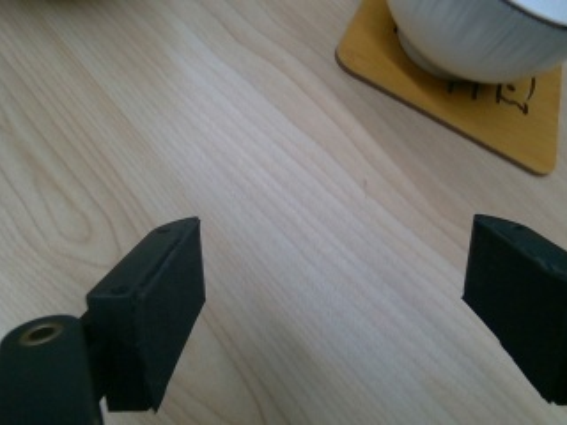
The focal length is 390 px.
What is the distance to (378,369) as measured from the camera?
144 mm

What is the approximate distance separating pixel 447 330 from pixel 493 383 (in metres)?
0.027

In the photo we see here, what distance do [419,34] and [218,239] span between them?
13.3 cm

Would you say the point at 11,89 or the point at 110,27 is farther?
the point at 110,27

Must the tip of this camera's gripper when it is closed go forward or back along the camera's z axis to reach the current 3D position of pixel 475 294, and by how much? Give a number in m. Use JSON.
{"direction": "back", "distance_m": 0.020}

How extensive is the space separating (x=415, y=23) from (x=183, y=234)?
15.5cm

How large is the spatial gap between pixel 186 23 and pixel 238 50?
1.09 inches

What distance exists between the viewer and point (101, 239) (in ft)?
0.461

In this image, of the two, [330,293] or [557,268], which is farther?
[330,293]

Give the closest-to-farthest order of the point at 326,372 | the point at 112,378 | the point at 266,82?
the point at 112,378
the point at 326,372
the point at 266,82

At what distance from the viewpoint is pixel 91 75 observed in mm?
166

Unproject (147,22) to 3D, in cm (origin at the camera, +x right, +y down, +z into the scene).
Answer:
(-6.4, -9.0, 18.4)

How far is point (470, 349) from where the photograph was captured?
0.155 metres

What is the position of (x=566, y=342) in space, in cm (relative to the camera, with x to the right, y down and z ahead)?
(4.9, 2.3, 6.4)

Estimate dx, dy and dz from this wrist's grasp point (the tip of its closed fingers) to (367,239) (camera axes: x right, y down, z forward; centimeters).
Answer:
(2.1, 0.5, 5.2)

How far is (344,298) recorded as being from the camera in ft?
0.497

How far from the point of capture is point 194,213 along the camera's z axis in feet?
0.498

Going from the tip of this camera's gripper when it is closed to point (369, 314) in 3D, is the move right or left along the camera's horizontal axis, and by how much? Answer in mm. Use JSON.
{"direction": "right", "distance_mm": 19}

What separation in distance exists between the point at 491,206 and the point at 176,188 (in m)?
0.150

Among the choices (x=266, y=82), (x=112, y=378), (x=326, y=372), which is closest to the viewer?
(x=112, y=378)

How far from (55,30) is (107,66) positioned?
0.027 meters

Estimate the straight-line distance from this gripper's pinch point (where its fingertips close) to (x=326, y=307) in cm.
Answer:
4.8

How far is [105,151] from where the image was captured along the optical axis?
15.4 cm

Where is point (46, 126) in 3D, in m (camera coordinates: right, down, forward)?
(-0.091, -0.033, 0.153)

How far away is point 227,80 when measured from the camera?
18.1 cm

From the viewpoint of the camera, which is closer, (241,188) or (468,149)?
(241,188)

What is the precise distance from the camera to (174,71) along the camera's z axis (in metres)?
0.176
